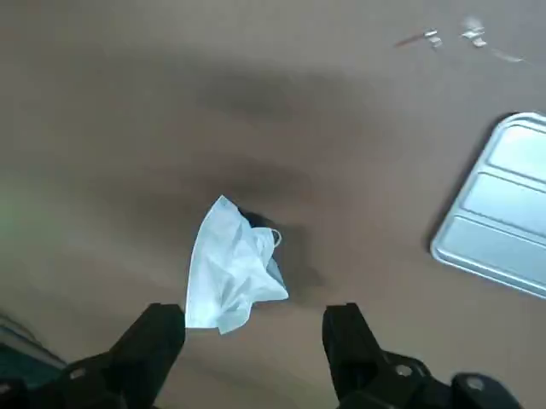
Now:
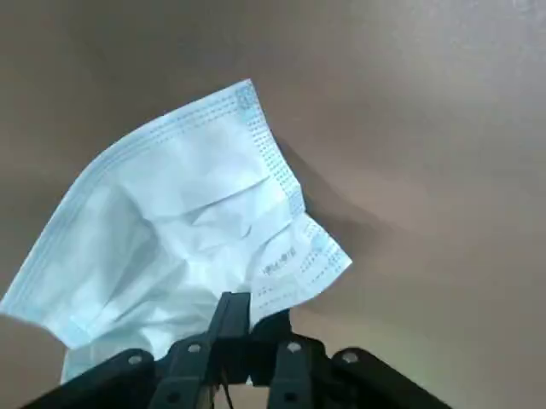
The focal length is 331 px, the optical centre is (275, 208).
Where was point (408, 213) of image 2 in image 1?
[337, 227]
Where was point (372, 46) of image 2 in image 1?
[304, 163]
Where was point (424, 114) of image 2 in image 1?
[330, 185]
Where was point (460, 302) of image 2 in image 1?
[377, 273]
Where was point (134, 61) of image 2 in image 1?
[220, 175]
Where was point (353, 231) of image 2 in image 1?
[316, 238]
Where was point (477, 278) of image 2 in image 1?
[379, 258]
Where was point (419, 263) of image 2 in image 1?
[350, 252]
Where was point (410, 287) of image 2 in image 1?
[350, 266]
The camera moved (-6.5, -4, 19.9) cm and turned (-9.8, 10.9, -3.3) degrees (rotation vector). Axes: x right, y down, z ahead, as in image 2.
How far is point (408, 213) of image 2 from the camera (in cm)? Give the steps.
Same point in image 1: (337, 227)
Lens distortion: small
With the camera's turn undone = (337, 227) rotated by (9.8, -10.9, 3.3) degrees = (274, 172)
Disparity in x = 274 - 408 = -134 px
Pixels from centre = 274 - 275 = -1 px
Depth = (focal length * move right - pixels from centre * move ahead) / disparity = (331 * (-6.5) - (-1) * 19.9) / (-134) = (-2151.5 - (-19.9)) / (-134) = -2131.6 / (-134) = 15.9 cm
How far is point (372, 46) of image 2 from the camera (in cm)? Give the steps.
Same point in image 1: (304, 163)
Lens distortion: small
With the camera's turn undone = (304, 163) rotated by (9.8, -10.9, 3.3) degrees = (245, 103)
Disparity in x = 245 - 372 = -127 px
Pixels from centre = 245 - 275 = -30 px
Depth = (focal length * move right - pixels from centre * move ahead) / disparity = (331 * (-6.5) - (-30) * 19.9) / (-127) = (-2151.5 - (-597)) / (-127) = -1554.5 / (-127) = 12.2 cm
